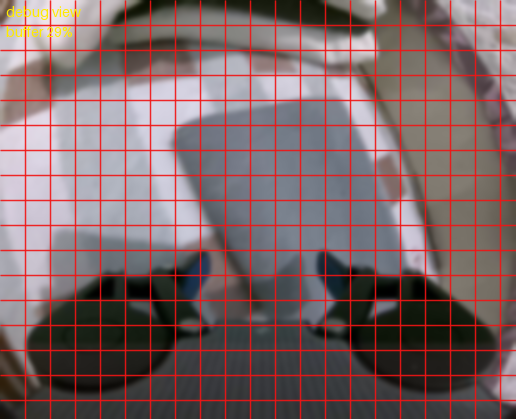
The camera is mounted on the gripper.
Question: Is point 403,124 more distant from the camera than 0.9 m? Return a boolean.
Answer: False

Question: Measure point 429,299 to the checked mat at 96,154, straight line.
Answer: 0.204 m.

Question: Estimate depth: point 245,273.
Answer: 0.175 m.

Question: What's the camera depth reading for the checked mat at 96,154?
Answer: 0.136 m.

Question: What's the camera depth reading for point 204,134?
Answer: 0.179 m.

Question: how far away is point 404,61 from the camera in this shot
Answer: 0.321 m.

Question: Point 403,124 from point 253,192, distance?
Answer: 0.353 m.

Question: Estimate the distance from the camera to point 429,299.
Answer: 0.071 m.

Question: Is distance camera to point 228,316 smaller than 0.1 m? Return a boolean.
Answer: False

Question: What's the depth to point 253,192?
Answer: 0.184 m.

